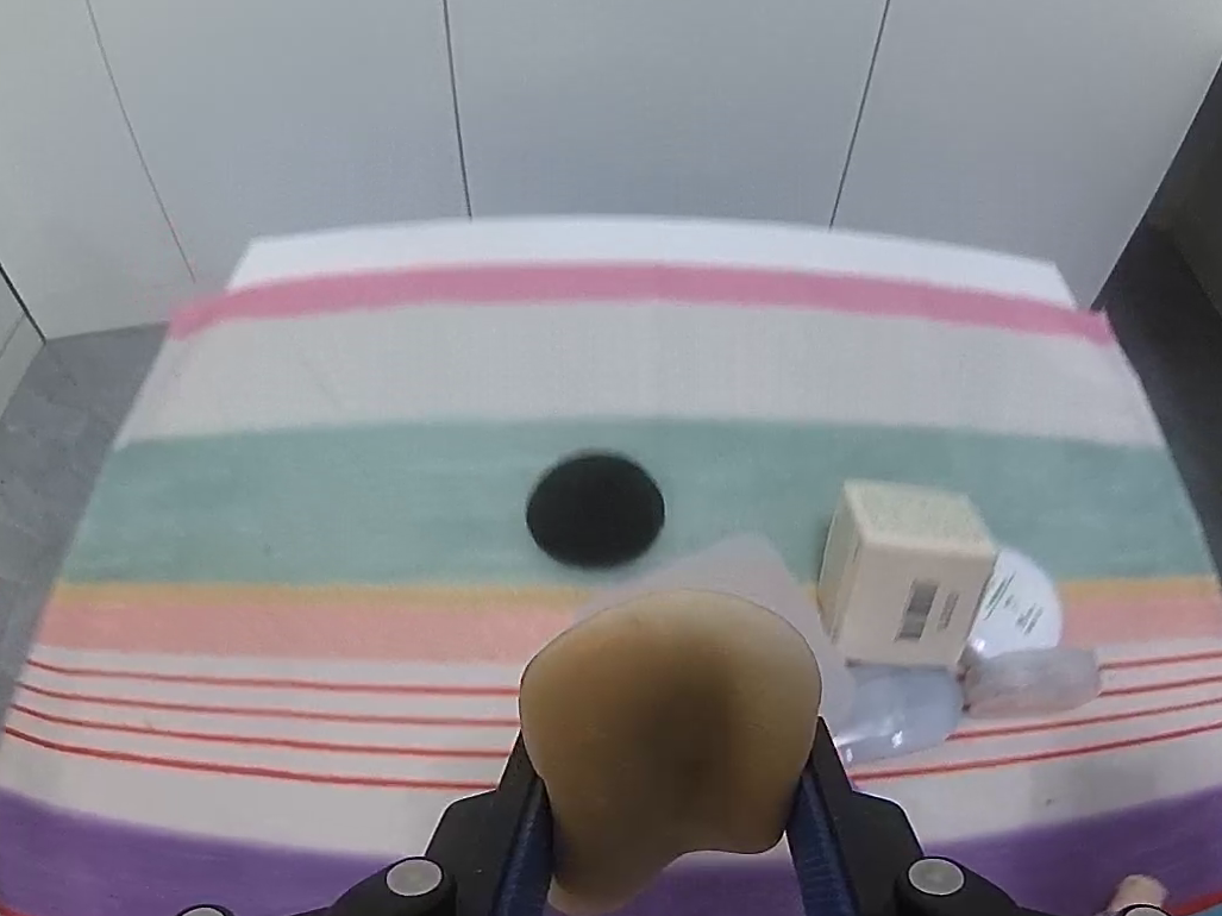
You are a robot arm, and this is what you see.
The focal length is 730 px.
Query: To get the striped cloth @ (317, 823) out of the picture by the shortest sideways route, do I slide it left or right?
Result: left
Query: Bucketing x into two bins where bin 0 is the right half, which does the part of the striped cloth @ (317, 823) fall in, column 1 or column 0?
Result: column 1
